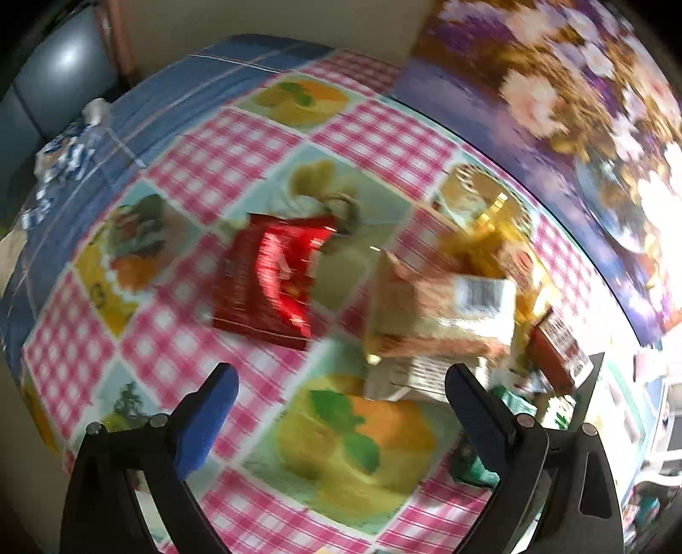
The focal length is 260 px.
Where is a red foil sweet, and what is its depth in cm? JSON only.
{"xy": [266, 275], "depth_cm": 13.8}
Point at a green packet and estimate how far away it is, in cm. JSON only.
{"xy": [467, 468], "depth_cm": 12.9}
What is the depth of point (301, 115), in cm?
23.0
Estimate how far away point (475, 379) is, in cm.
9.0
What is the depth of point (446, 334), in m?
0.125
